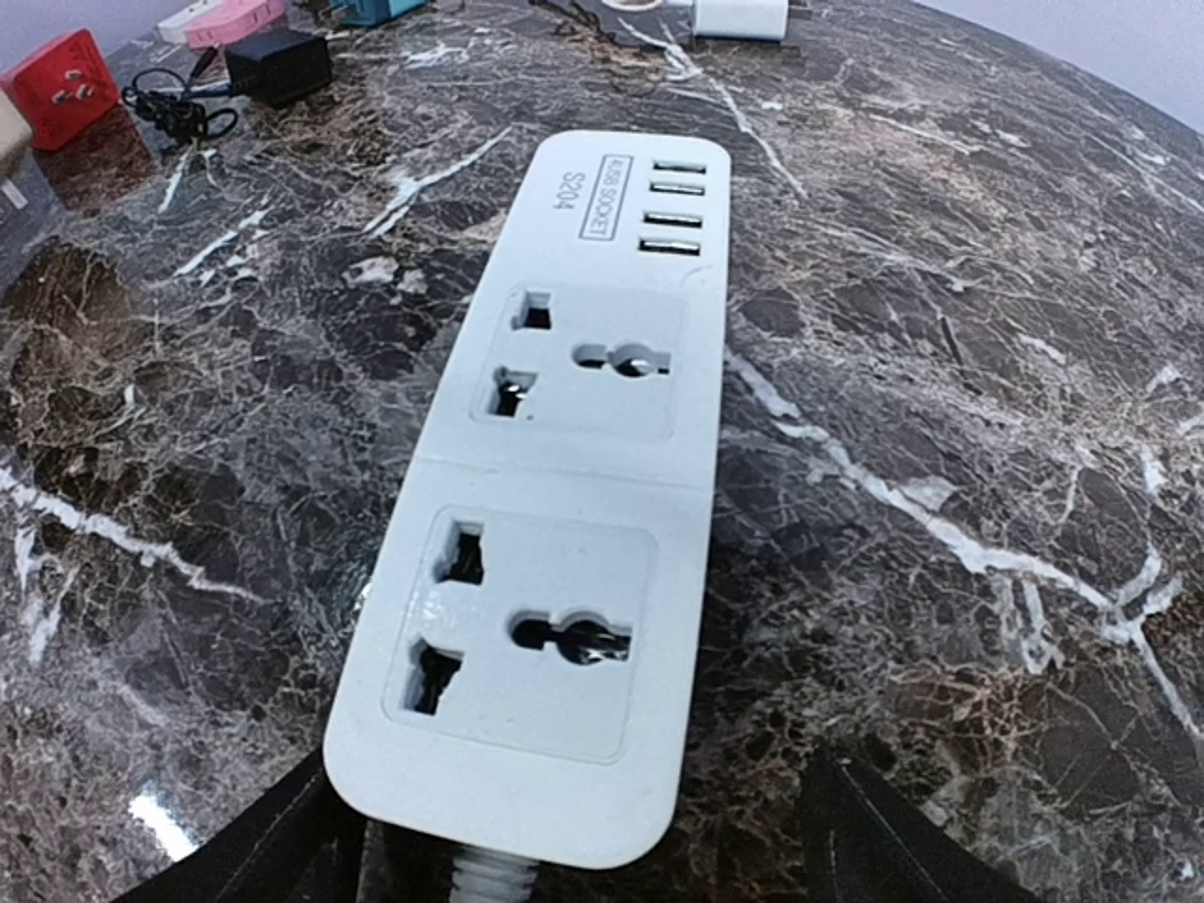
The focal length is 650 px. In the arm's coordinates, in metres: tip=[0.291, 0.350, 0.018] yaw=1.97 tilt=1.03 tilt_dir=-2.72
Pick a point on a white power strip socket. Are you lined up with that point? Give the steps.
White power strip socket: pixel (508, 719)
Spot straight below the gripper: (586, 781)
Error right in the picture: about -0.009 m
Error up in the picture: about 0.007 m
Picture right, in the arm's axes = (cos(yaw), sin(yaw)) = (cos(1.97), sin(1.97)) = (-0.389, 0.921)
Picture up, in the arm's axes = (-sin(yaw), cos(yaw)) = (-0.921, -0.389)
Move = error right * picture right + error up * picture up = -0.009 * (-0.389, 0.921) + 0.007 * (-0.921, -0.389) = (-0.003, -0.011) m
Target = tip + move = (0.291, 0.350) + (-0.003, -0.011) = (0.288, 0.339) m
Length of the move = sqrt((-0.003)^2 + (-0.011)^2) = 0.011 m
Lined up (within 0.02 m)? 0.011 < 0.02, so yes
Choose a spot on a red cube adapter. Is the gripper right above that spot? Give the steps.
Red cube adapter: pixel (72, 102)
Spot straight below the gripper: (586, 781)
Error right in the picture: about -0.313 m
Error up in the picture: about 0.322 m
Picture right, in the arm's axes = (cos(yaw), sin(yaw)) = (cos(1.97), sin(1.97)) = (-0.389, 0.921)
Picture up, in the arm's axes = (-sin(yaw), cos(yaw)) = (-0.921, -0.389)
Move = error right * picture right + error up * picture up = -0.313 * (-0.389, 0.921) + 0.322 * (-0.921, -0.389) = (-0.175, -0.414) m
Target = tip + move = (0.291, 0.350) + (-0.175, -0.414) = (0.116, -0.064) m
Length of the move = sqrt((-0.175)^2 + (-0.414)^2) = 0.449 m
Lined up (within 0.02 m)? 0.449 >= 0.02, so no
